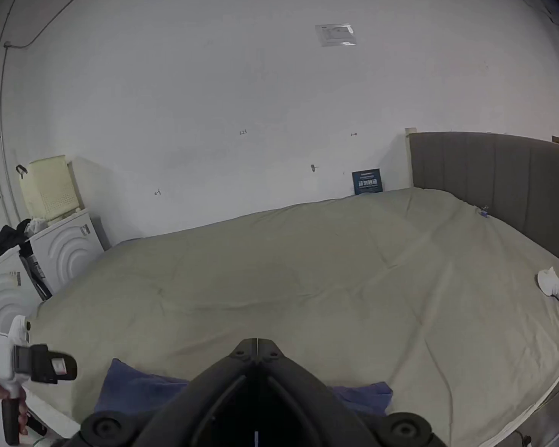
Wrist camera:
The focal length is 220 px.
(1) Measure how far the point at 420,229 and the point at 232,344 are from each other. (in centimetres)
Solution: Somewhere around 62.0 cm.
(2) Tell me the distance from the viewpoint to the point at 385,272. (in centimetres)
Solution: I'd say 46.1 cm.
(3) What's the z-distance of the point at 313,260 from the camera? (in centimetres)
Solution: It's 58.6 cm away.
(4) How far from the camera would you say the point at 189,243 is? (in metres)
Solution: Around 0.952 m.
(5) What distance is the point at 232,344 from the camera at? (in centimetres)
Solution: Somewhere near 35.0 cm.
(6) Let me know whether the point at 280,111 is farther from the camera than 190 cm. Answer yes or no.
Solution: no
